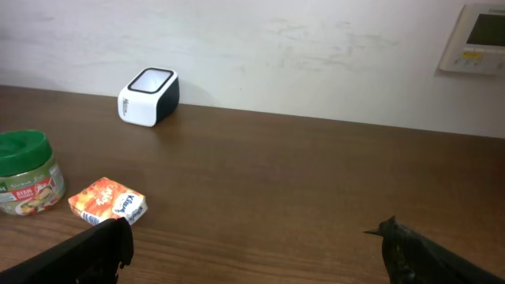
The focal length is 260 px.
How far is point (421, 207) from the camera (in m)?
0.369
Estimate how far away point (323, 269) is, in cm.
27.0
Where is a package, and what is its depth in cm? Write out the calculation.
Location: (107, 200)
Opposite edges: (69, 201), (144, 201)
Span in the image = 144 - 69 = 75 px
True span ~ 8.8 cm
Depth = focal length * true span / span in the image = 260 * 8.8 / 75 = 30.5 cm
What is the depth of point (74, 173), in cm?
37.8
